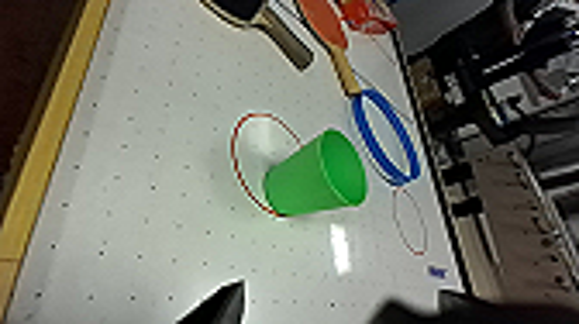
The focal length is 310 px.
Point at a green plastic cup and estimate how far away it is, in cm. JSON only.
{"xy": [315, 184], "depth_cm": 27.6}
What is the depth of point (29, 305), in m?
0.167
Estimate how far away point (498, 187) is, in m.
2.006
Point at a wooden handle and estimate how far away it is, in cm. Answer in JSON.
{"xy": [342, 67], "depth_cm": 56.1}
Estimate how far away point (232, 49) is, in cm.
37.2
